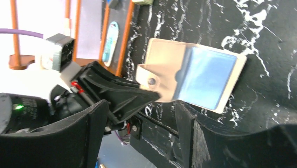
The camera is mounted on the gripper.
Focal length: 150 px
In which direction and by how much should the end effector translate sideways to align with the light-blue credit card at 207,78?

10.4 cm to the right.

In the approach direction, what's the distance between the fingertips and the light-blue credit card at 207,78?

8.3 cm.

